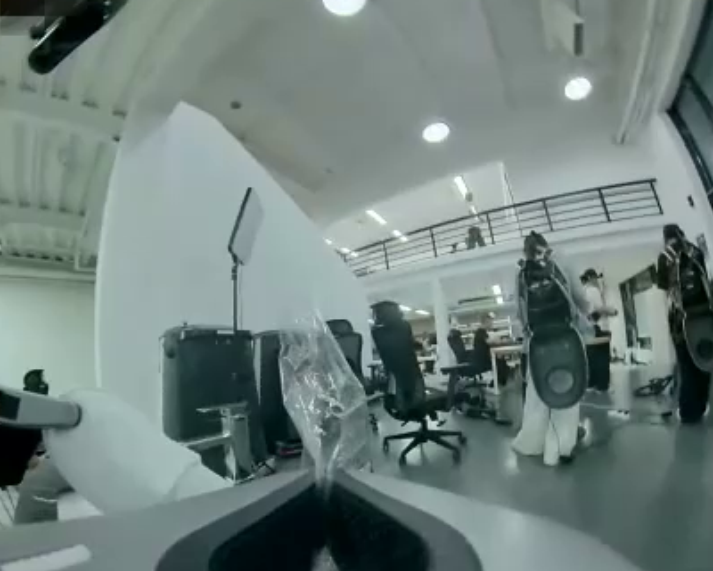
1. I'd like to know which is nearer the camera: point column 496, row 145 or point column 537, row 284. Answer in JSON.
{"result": "point column 537, row 284"}
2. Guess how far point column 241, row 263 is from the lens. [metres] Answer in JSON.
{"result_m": 1.49}
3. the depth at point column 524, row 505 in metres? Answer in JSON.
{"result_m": 0.94}
